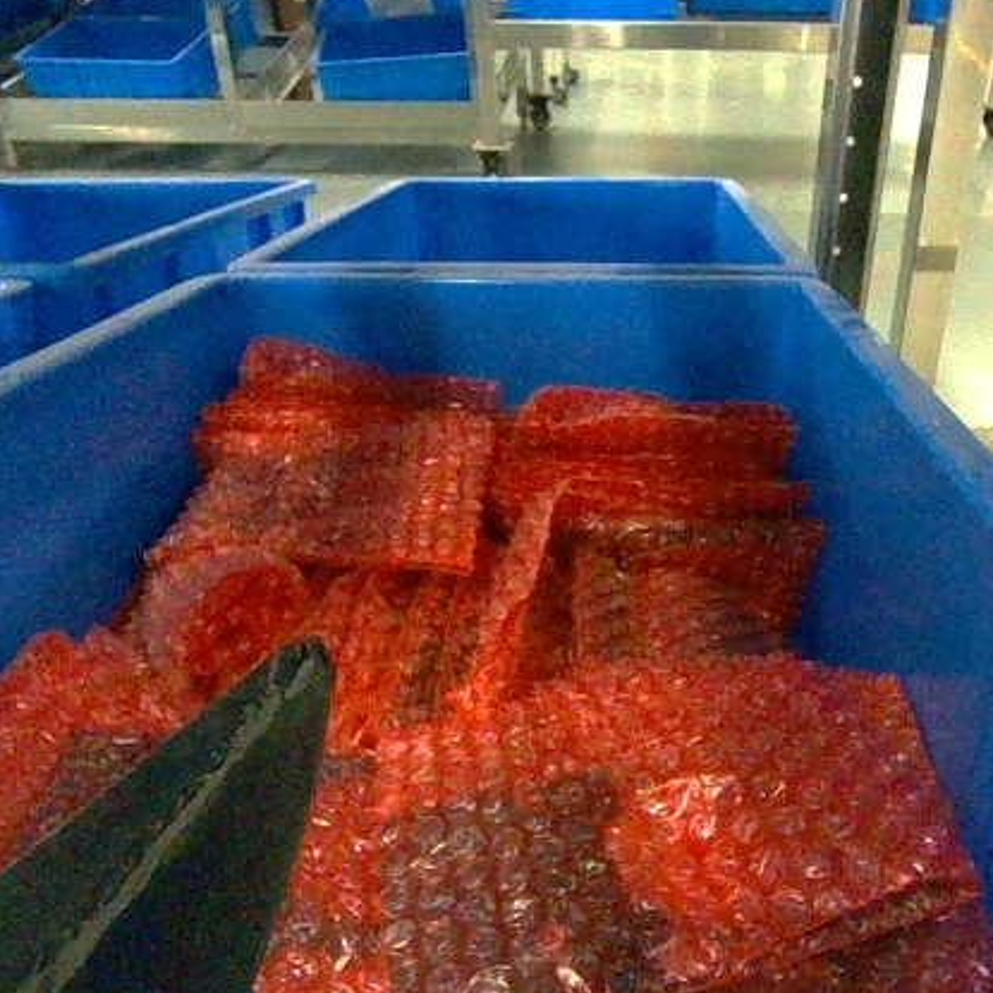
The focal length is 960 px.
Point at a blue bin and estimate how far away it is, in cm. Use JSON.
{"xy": [422, 226], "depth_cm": 97.7}
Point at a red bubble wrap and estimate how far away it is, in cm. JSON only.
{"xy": [218, 611], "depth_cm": 33.7}
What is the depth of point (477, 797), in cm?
26.3
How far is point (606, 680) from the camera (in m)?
0.30
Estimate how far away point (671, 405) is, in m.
0.48
